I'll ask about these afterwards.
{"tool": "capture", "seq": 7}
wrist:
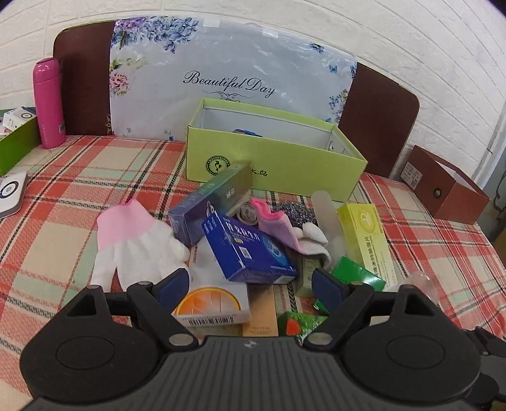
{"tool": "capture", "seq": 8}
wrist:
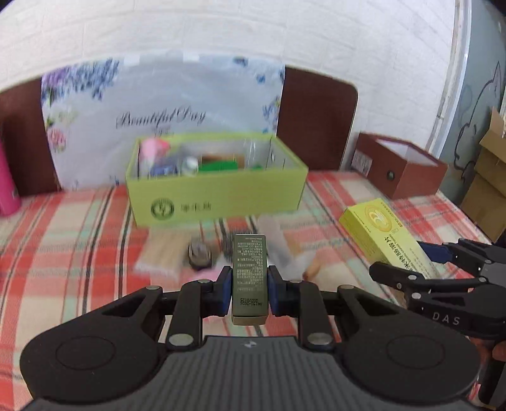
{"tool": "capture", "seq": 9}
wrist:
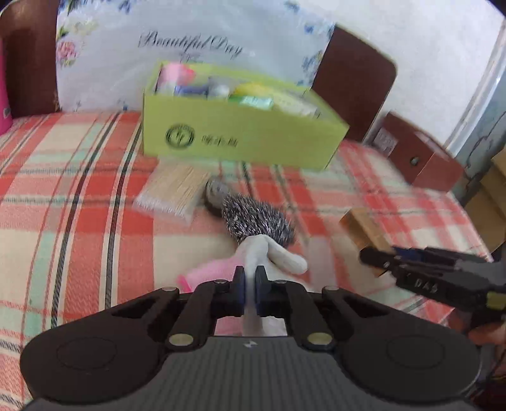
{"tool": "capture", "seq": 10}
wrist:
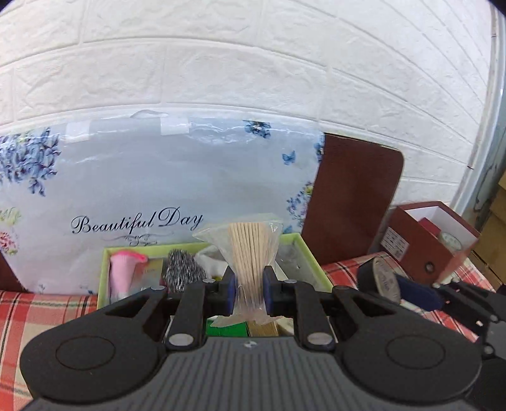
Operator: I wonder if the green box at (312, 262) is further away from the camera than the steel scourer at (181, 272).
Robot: yes
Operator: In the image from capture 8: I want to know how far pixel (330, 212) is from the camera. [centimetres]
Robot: 44.0 cm
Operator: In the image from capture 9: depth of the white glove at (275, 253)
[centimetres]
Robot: 16.2 cm
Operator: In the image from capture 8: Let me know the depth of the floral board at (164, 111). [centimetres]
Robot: 38.6 cm
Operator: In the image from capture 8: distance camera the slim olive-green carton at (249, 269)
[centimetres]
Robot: 13.6 cm
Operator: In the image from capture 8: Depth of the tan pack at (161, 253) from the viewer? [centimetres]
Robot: 30.0 cm
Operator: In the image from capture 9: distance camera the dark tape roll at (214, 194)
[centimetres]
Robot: 24.4 cm
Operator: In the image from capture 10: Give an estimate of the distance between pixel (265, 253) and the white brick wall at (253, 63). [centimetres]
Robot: 21.0 cm
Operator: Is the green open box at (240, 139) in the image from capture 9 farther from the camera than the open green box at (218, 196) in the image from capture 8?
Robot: no
